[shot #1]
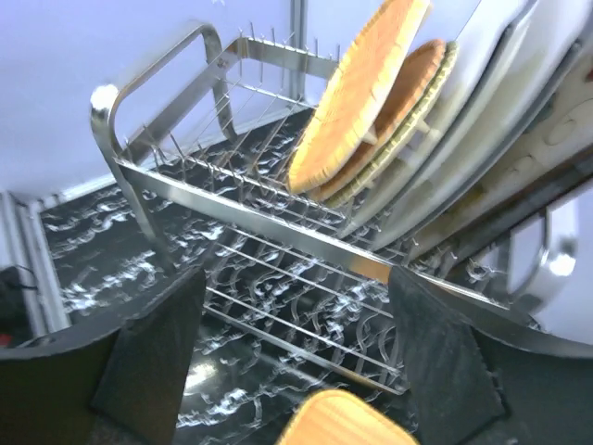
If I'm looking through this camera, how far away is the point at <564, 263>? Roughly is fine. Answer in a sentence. As far as I can tell, the point at <564, 263> is 237 millimeters from the camera.
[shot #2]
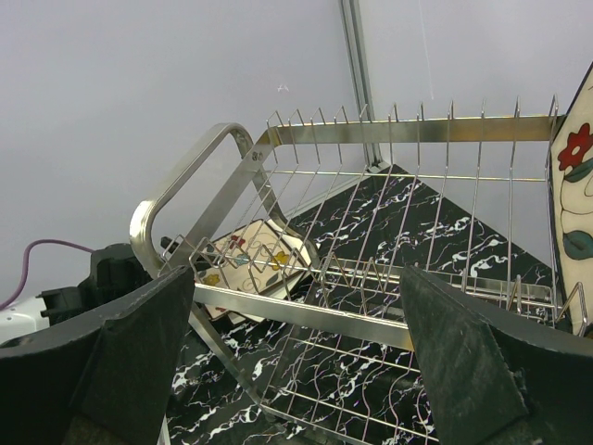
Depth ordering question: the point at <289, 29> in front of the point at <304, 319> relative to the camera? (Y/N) N
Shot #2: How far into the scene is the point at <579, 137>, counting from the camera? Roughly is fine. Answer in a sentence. Seen from the camera, the point at <579, 137> lies at a depth of 298 millimeters.
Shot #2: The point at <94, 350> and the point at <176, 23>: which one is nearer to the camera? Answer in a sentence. Between the point at <94, 350> and the point at <176, 23>, the lens is nearest to the point at <94, 350>.
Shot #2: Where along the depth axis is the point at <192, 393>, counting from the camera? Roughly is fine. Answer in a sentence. The distance from the camera to the point at <192, 393> is 637 millimeters.
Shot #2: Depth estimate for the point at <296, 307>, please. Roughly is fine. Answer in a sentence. The point at <296, 307> appears at a camera distance of 265 millimeters.
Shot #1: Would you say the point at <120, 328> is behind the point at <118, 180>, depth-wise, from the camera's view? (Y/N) N
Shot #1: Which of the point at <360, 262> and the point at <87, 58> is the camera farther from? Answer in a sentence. Of the point at <360, 262> and the point at <87, 58>, the one farther from the camera is the point at <87, 58>.
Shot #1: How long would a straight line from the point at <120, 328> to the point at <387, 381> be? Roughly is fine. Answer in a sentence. As the crow flies, the point at <120, 328> to the point at <387, 381> is 575 millimeters.
